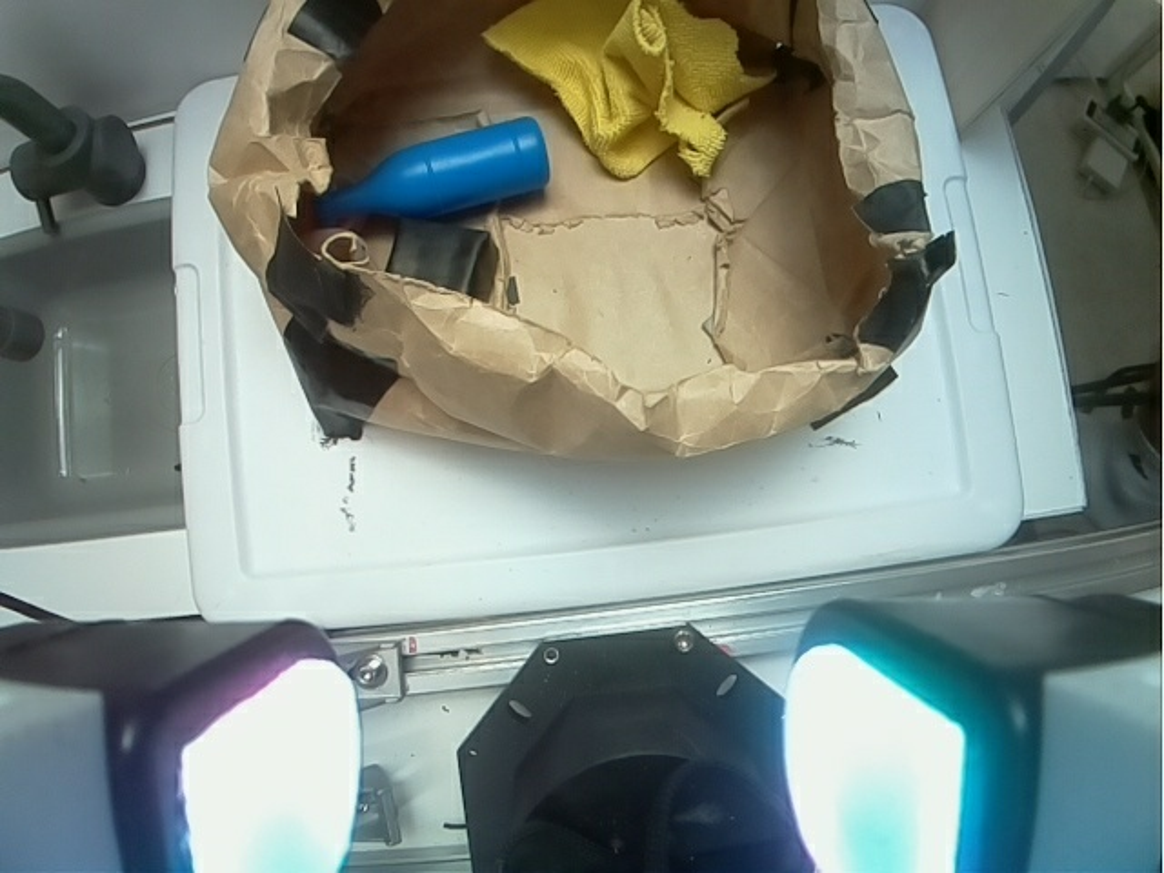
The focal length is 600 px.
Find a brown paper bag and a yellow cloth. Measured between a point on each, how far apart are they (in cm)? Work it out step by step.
Brown paper bag: at (668, 313), depth: about 29.3 cm
Yellow cloth: at (641, 71), depth: about 25.3 cm
Gap in the image plane: about 9.9 cm
Depth gap = 29.3 - 25.3 = 4.0 cm
Total distance = sqrt(gap in the image plane^2 + depth gap^2) = sqrt(9.9^2 + 4.0^2) = 10.7 cm
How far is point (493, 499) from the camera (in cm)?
29.1
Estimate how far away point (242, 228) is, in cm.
20.2
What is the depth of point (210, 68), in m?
0.303
